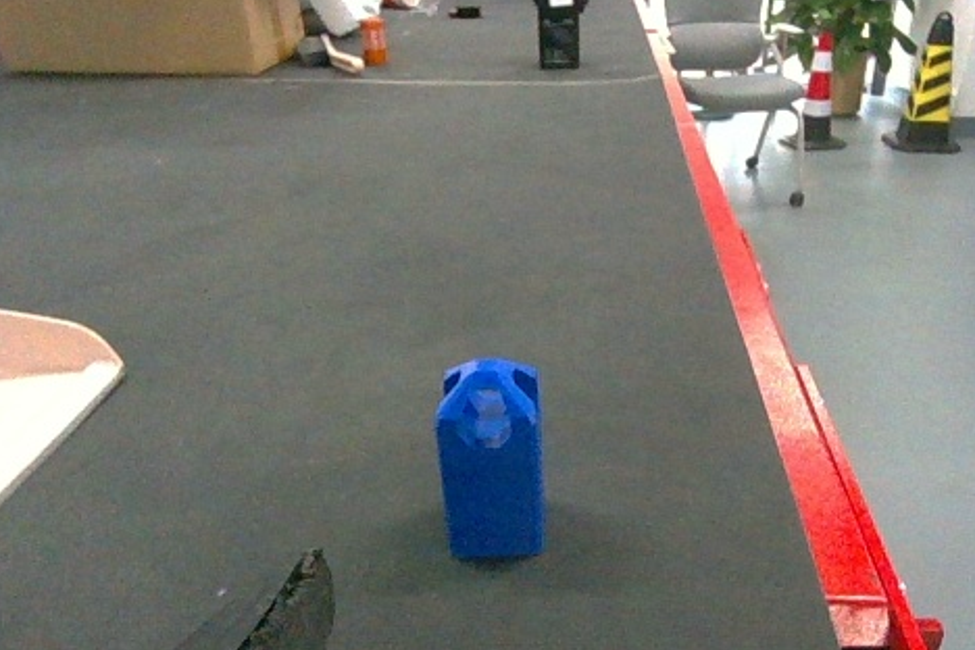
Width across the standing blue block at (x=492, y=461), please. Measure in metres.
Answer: Just about 0.046 metres.
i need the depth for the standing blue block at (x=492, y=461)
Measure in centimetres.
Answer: It's about 37.9 centimetres away.
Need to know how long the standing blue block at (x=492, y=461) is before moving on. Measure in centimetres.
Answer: It's 10.0 centimetres long.
